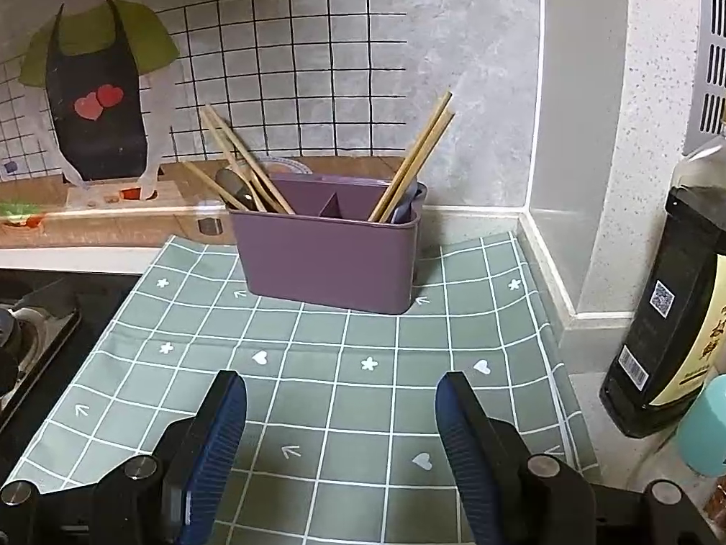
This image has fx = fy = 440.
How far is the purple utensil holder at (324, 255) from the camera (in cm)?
42.8
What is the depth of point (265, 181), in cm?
47.1
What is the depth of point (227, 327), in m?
0.434
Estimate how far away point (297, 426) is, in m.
0.329
